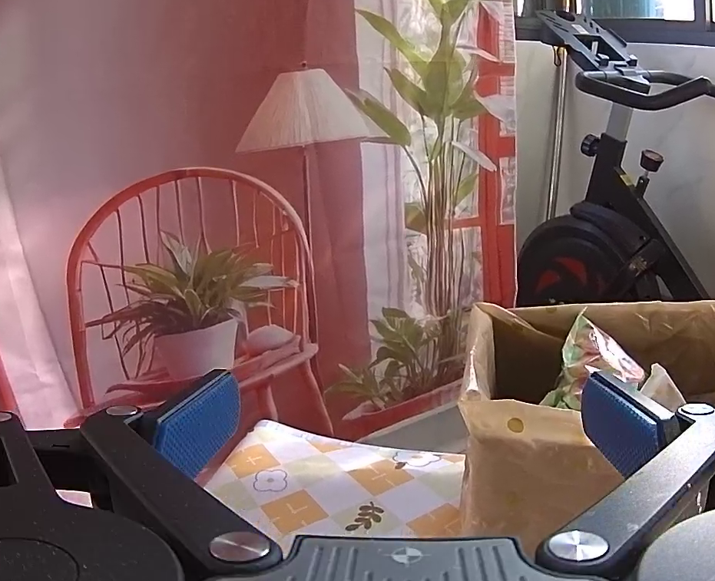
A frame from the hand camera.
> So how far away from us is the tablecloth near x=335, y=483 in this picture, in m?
about 0.619m
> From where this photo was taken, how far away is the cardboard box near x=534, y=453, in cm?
about 33.3cm
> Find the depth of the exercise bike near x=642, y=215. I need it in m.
about 1.180m
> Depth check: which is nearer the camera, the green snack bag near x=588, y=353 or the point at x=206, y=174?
the green snack bag near x=588, y=353
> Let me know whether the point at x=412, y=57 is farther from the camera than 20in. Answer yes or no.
yes
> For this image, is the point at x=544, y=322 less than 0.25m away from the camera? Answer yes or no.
no
